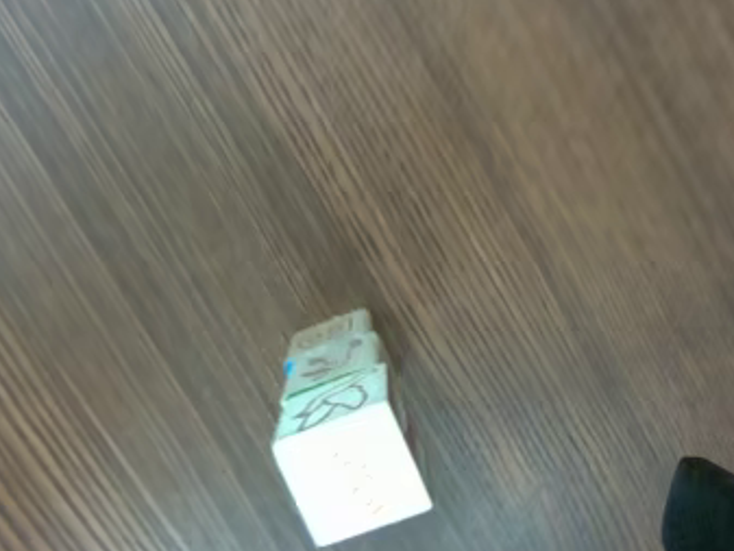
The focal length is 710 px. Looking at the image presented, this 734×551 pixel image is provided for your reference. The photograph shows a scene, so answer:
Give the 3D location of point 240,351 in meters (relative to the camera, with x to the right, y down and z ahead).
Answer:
(-0.047, 0.028, 0.258)

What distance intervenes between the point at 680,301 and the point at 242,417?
0.161 m

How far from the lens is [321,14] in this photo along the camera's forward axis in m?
0.231

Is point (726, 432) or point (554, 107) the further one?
point (726, 432)

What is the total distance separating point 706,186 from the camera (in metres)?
0.243

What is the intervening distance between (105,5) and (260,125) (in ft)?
0.219

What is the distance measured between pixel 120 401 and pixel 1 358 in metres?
0.049

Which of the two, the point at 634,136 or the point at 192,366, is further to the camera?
the point at 192,366

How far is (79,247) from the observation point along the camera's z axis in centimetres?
25.0

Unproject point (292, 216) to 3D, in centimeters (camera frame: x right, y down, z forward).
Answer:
(-2.6, -2.1, 24.7)

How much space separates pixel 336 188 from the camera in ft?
0.801

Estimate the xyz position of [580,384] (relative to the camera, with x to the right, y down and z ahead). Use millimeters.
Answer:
(75, 38, 259)

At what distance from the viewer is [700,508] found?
0.300 ft

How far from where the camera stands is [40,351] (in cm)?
26.0

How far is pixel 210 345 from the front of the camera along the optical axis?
25.8cm

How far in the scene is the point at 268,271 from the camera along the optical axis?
0.825 feet

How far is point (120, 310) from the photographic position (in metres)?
0.255

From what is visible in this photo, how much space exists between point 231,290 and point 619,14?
0.161m

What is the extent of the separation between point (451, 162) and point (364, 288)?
2.11 inches

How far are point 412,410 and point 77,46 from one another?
6.90 inches

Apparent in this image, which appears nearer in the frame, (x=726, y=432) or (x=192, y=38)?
(x=192, y=38)
